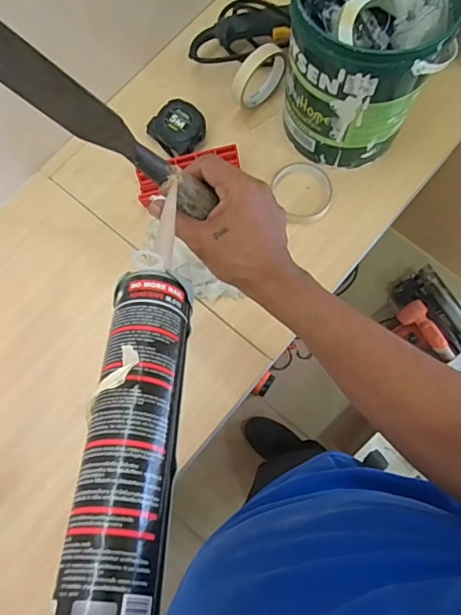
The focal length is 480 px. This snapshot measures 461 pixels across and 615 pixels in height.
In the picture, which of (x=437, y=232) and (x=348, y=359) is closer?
(x=348, y=359)

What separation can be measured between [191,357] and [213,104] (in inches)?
14.98

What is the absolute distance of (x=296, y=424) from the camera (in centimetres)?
134.6

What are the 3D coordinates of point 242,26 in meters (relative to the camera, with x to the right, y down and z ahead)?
(0.017, -0.389, 0.665)

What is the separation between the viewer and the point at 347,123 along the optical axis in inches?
22.43

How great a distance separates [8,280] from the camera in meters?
0.629

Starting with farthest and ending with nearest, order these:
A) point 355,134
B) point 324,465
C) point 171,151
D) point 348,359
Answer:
point 171,151
point 355,134
point 324,465
point 348,359

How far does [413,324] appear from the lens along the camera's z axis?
1290 mm

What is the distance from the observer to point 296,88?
0.577 metres

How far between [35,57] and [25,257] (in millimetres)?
387

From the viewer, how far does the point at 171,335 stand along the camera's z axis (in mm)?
291

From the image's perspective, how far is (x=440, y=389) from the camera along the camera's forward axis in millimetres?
361

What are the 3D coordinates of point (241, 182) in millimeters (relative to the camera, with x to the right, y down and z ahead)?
(9, -101, 391)

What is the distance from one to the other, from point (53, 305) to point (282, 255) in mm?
348

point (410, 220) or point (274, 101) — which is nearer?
point (274, 101)

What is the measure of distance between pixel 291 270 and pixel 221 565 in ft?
0.763

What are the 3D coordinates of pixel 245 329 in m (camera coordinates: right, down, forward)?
(0.020, 0.028, 0.613)

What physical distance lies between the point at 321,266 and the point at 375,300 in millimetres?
876

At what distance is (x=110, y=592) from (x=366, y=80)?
502mm

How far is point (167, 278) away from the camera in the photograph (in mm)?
308

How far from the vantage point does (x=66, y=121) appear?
345 millimetres

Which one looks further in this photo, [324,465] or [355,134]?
[355,134]

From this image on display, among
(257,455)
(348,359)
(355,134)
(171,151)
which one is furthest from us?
(257,455)
